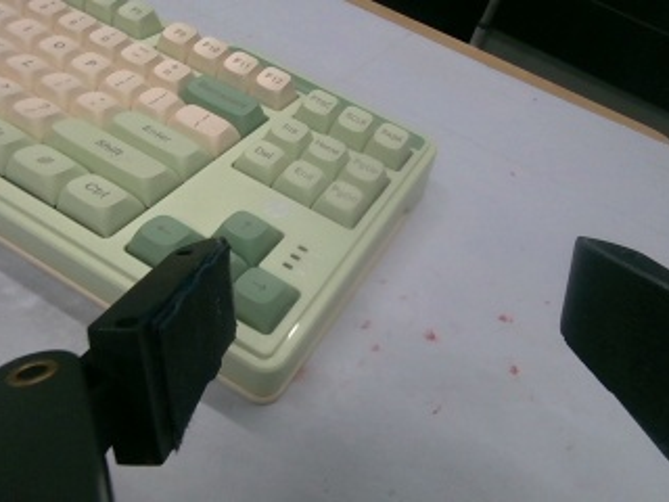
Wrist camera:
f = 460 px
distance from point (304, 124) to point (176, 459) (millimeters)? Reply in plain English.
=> Approximately 141 millimeters.
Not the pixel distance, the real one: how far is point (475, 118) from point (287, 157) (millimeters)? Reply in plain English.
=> About 194 millimeters, straight-line.
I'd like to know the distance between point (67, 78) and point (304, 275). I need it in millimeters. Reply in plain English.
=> Roughly 136 millimeters in a straight line.
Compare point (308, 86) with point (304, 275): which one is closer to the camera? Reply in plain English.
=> Point (304, 275) is in front.
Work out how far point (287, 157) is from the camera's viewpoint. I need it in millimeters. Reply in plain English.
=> It's 194 millimeters away.
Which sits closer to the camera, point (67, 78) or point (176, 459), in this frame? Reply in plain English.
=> Looks like point (176, 459).
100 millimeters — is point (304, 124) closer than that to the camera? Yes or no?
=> No
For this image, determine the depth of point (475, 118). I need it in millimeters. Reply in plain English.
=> Estimated at 330 millimeters.
